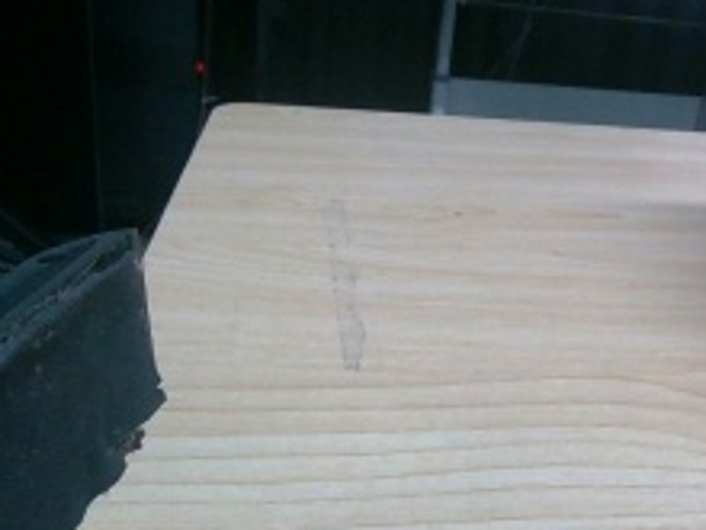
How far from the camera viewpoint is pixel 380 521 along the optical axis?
178mm

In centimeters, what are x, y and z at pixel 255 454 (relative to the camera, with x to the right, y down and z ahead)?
(-2.6, 5.2, 19.9)

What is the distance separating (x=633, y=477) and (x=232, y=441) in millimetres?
114

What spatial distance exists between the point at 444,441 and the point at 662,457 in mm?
65

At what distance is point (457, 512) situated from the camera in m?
0.182

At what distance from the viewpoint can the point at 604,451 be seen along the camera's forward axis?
0.666ft

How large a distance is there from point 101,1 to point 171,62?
0.127 meters

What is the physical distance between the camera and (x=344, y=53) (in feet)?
4.126

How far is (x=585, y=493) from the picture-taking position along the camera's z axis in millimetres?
188

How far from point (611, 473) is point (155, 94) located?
1.036m

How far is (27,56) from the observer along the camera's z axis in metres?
1.045

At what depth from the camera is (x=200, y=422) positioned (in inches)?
8.25

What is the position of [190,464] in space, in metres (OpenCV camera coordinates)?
(-0.043, 0.053, 0.194)

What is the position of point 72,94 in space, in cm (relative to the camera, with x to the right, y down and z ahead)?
(-41.3, -25.4, 107.1)

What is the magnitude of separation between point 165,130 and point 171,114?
2.8cm

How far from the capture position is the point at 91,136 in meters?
1.102

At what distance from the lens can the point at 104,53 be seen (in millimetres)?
1055
